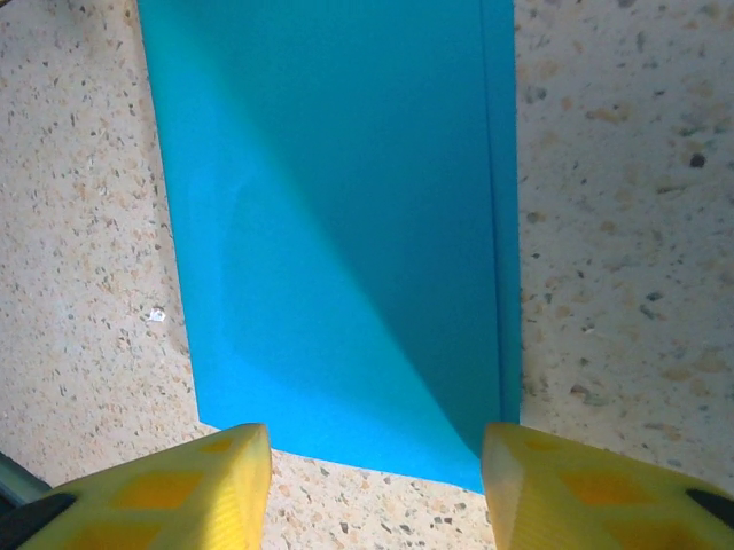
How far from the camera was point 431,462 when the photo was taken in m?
0.106

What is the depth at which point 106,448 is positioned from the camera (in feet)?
0.654

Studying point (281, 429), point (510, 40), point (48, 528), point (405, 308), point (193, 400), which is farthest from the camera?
point (193, 400)

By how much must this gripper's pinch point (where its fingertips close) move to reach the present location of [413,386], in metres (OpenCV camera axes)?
(0.009, -0.010, 0.011)

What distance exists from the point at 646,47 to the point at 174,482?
100mm

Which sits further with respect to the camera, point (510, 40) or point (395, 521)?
point (395, 521)

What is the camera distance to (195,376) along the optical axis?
14.7 centimetres

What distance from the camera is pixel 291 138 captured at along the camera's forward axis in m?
0.106

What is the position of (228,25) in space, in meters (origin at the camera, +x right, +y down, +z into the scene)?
(-0.034, -0.062, 0.109)

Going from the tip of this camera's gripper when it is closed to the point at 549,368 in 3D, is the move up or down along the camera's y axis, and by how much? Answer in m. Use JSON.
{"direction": "up", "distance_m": 0.017}

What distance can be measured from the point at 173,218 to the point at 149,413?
0.083 meters

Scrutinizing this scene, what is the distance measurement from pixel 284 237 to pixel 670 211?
0.082 metres

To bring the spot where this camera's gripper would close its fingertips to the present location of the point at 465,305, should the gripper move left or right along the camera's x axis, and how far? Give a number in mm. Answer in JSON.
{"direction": "right", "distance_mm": 18}

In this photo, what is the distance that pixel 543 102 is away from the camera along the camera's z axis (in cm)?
7.7

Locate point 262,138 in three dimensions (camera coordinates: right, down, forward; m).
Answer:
(-0.026, -0.035, 0.111)

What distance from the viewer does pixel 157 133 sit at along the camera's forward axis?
131 mm

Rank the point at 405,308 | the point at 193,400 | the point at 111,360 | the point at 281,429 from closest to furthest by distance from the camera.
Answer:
the point at 405,308 → the point at 281,429 → the point at 193,400 → the point at 111,360

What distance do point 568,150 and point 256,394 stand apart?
0.344ft

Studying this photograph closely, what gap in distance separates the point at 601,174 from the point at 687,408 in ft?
0.140

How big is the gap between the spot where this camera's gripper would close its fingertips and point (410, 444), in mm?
18

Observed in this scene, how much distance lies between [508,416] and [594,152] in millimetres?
54

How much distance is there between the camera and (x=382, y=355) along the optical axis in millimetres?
106

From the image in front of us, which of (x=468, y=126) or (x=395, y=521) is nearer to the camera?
(x=468, y=126)

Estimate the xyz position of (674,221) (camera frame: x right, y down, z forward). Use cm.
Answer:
(4.9, -0.9, 7.1)

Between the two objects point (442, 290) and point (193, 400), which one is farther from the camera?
point (193, 400)

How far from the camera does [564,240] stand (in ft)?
0.264

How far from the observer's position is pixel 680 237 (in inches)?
2.81
